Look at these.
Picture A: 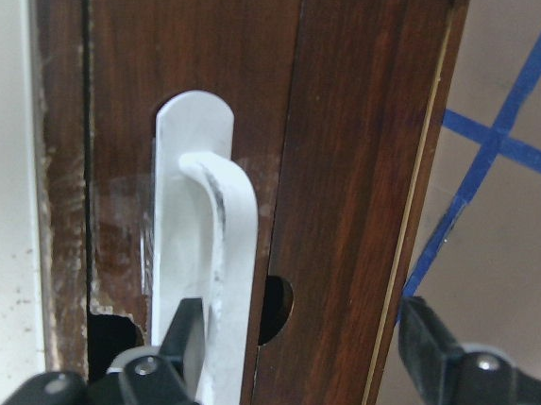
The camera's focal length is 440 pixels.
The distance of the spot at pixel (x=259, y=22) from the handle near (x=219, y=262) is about 8.8 centimeters.
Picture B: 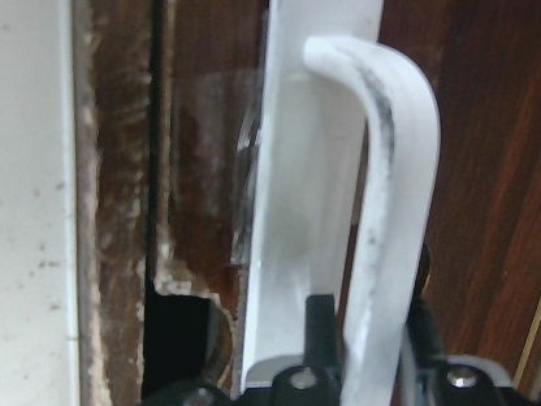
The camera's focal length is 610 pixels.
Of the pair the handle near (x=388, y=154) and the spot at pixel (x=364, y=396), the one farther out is the spot at pixel (x=364, y=396).
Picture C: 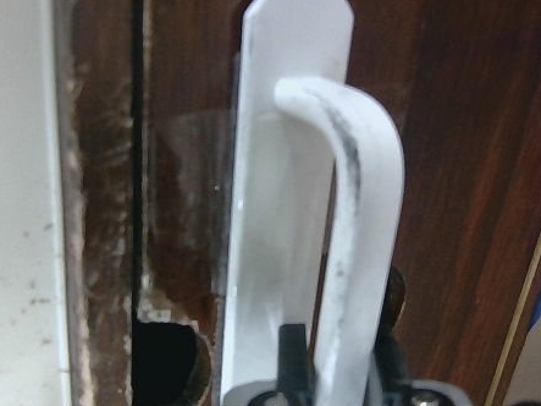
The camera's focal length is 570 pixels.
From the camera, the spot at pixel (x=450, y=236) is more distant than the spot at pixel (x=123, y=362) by 6.1 centimeters.
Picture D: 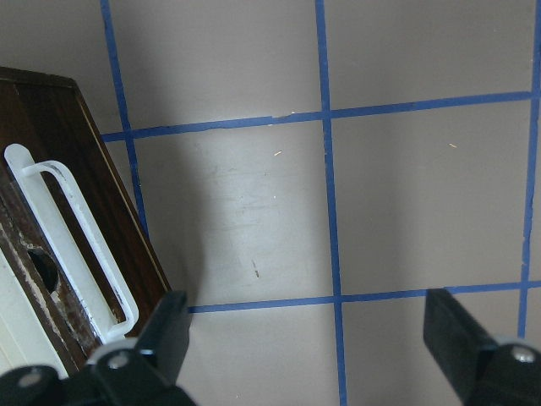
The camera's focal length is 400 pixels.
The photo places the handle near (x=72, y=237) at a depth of 35.1 centimeters.
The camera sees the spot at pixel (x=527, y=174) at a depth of 46.8 centimeters.
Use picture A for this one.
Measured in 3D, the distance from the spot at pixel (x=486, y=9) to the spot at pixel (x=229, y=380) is 21.5 centimeters.
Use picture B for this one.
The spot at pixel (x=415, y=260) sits 12.8 centimeters from the camera.
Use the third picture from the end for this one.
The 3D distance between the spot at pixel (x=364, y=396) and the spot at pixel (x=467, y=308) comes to 10.3 centimeters.
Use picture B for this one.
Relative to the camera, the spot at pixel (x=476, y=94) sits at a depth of 17.7 centimeters.
